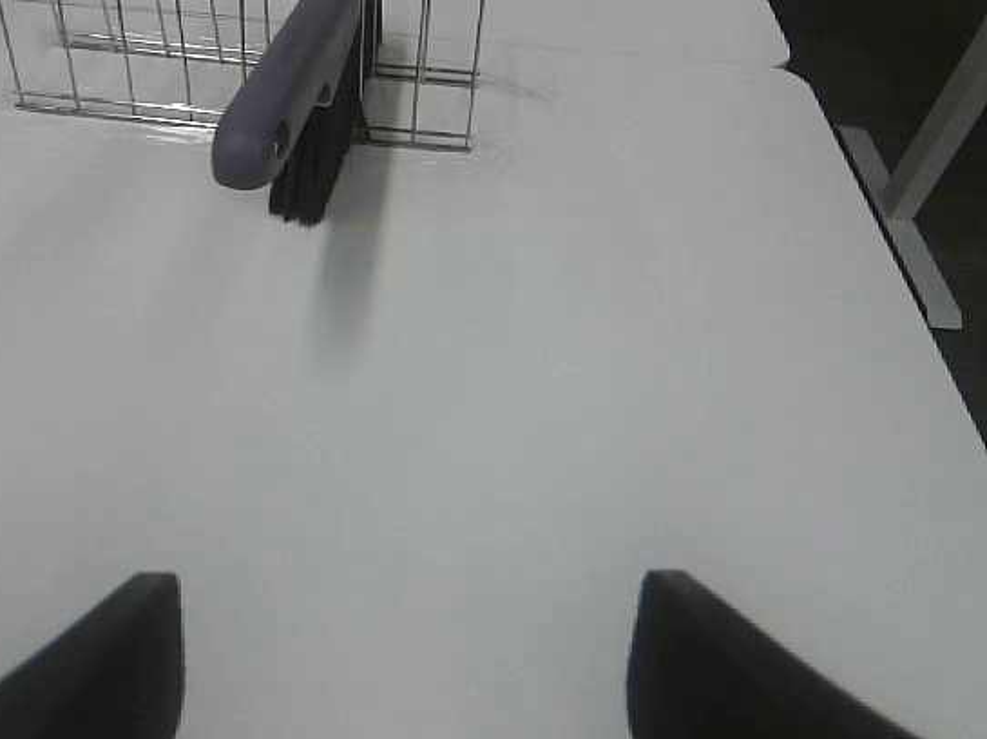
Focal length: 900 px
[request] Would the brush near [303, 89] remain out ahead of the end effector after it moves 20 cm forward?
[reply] yes
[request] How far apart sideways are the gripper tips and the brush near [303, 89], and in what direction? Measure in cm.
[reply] left 3.9
